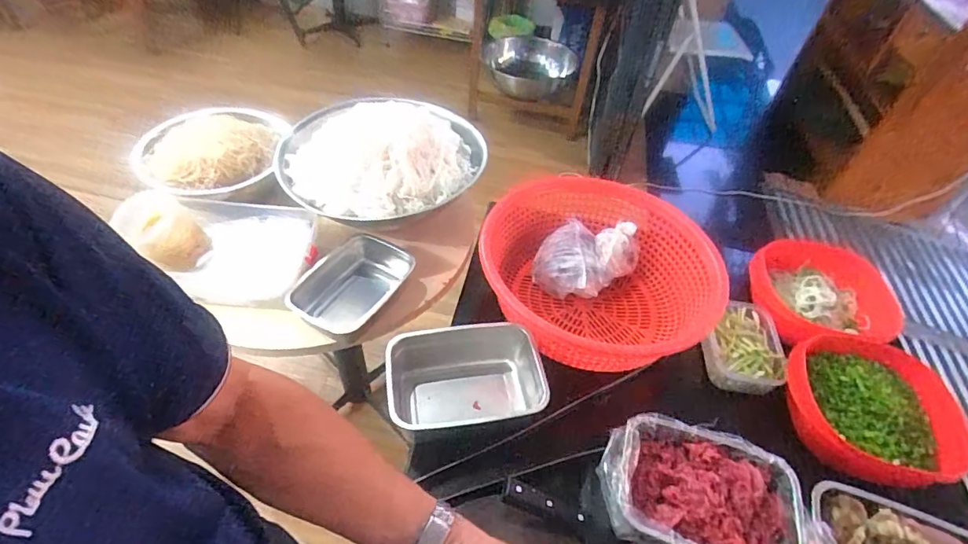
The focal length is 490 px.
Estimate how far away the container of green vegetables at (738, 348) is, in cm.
79.7
